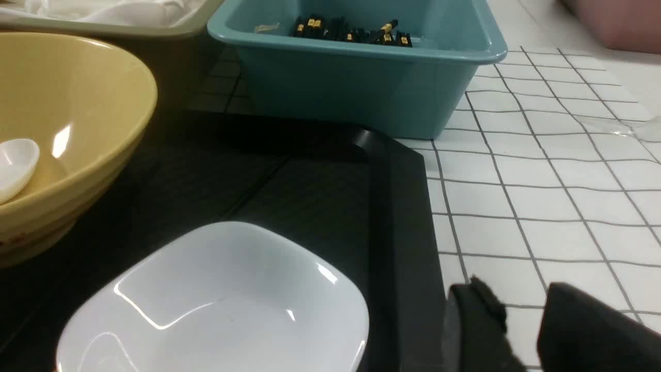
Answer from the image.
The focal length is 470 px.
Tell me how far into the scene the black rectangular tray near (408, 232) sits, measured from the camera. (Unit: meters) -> It's 0.280 m away.
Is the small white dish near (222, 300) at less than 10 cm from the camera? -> No
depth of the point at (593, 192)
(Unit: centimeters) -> Maybe 37.9 cm.
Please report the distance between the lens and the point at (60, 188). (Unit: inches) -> Roughly 8.4 in from the viewpoint.
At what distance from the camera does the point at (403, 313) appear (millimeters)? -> 234 mm.
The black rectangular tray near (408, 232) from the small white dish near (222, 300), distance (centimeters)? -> 11.4 cm or so.
